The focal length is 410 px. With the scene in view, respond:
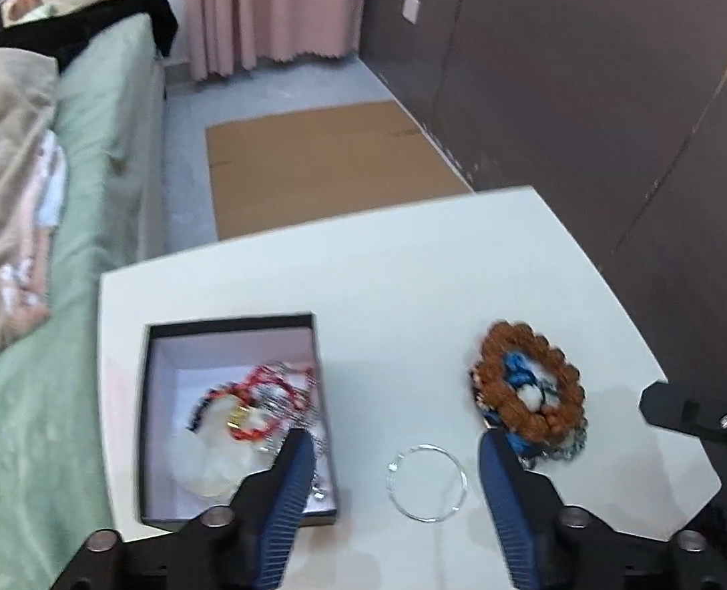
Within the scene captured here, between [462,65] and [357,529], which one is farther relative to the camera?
[462,65]

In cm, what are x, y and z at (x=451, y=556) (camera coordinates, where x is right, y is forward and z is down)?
(5.1, 20.6, 15.6)

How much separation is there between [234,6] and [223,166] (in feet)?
2.281

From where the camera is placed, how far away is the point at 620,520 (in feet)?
0.704

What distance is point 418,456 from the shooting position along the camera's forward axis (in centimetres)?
24.5

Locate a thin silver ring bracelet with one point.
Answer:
[429,482]

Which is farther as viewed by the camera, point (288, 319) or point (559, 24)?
point (559, 24)

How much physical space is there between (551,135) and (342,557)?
860mm

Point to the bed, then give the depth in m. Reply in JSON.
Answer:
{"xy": [76, 267], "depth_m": 0.325}

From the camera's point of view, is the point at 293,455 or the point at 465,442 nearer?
the point at 293,455

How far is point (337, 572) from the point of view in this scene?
0.648 ft

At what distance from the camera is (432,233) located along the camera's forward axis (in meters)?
0.361

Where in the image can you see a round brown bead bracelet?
(527,385)

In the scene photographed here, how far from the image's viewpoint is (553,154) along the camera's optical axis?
30.66 inches

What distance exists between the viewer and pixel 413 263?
1.113ft

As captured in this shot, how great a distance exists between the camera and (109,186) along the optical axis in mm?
437

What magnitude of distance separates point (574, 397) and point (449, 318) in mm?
112

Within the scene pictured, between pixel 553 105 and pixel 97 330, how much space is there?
871mm

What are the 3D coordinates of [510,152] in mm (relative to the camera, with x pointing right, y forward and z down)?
(350, 913, -353)

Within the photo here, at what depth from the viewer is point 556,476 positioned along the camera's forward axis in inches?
9.35

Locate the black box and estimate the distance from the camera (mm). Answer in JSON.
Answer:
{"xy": [237, 420], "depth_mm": 239}

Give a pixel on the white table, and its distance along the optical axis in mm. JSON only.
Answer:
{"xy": [391, 295], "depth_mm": 319}
